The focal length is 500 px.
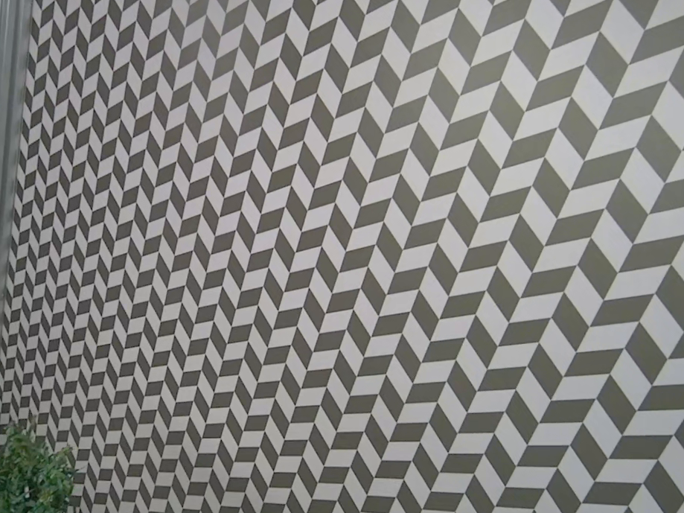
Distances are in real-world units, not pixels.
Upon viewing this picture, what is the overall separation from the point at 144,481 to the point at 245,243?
0.326 m

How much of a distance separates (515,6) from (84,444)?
2.157 ft

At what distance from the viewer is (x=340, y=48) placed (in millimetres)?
458

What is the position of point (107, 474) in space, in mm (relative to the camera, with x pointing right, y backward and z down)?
(-314, -605, 277)

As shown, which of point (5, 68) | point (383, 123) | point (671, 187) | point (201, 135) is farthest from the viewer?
point (5, 68)

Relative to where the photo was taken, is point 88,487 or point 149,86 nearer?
point 149,86

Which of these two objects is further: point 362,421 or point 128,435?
point 128,435

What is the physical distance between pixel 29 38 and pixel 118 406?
1.553ft

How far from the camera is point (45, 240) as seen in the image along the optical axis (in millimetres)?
627

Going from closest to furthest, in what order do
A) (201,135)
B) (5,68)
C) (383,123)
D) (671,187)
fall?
(671,187) → (383,123) → (201,135) → (5,68)

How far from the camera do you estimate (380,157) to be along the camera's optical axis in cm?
44.8

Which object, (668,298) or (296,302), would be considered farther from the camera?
(296,302)

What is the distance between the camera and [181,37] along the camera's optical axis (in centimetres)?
51.9

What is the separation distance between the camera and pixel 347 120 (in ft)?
1.499

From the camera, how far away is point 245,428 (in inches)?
20.10

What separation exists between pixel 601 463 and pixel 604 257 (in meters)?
0.136

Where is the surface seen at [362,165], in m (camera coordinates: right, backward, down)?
(0.013, -0.453, -0.071)

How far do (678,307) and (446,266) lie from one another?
14.1 centimetres

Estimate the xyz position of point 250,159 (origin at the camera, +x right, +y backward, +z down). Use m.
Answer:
(-0.092, -0.495, -0.088)

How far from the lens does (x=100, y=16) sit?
559 millimetres

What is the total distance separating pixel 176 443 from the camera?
21.71 inches

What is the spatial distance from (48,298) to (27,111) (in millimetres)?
244

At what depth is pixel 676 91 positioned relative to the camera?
379mm
